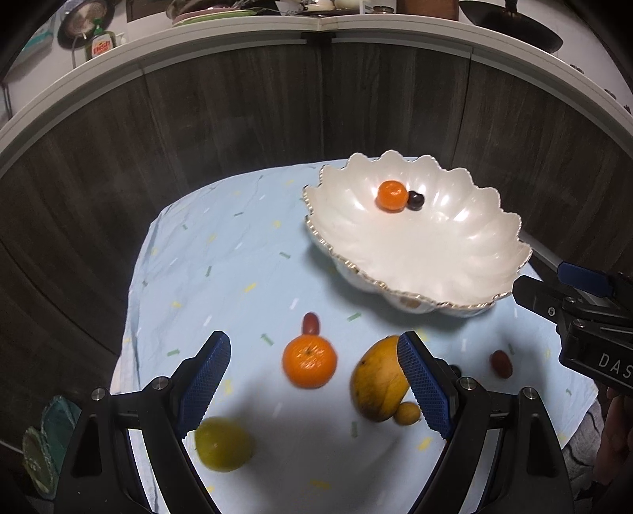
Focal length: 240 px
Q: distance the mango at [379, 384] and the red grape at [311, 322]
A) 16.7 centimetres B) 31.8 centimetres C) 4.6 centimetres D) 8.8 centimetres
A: D) 8.8 centimetres
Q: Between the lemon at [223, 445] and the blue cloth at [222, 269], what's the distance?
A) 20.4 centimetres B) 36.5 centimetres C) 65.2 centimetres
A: A) 20.4 centimetres
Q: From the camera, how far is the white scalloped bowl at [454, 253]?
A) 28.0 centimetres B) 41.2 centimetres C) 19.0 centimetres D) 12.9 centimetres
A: A) 28.0 centimetres
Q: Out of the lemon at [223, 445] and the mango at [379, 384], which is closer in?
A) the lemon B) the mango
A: A) the lemon
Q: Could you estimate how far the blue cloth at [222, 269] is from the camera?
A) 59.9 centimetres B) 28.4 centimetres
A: B) 28.4 centimetres
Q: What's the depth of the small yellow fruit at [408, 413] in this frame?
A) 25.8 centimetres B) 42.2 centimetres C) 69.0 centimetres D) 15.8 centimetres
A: D) 15.8 centimetres
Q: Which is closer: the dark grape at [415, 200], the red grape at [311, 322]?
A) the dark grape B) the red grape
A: B) the red grape
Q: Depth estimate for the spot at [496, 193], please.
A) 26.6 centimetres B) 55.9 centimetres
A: A) 26.6 centimetres
